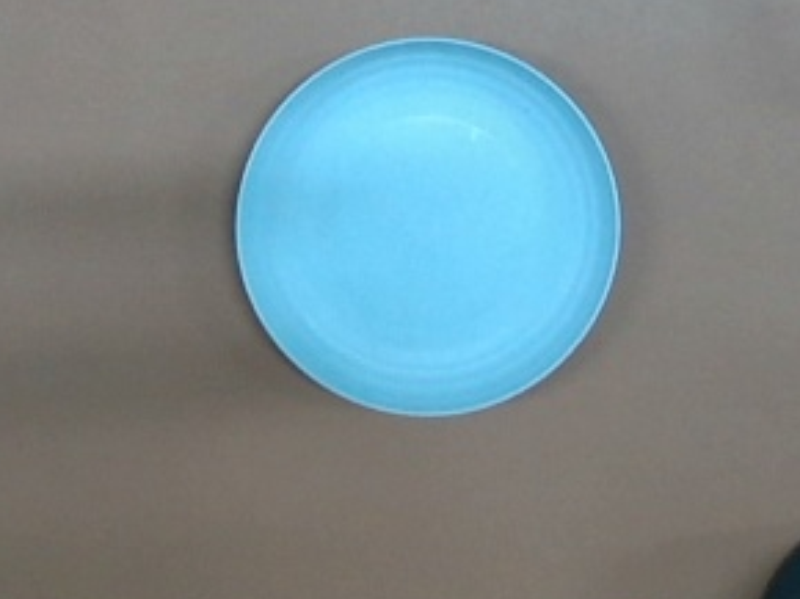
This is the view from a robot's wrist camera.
the blue plate width, estimated: 0.20 m
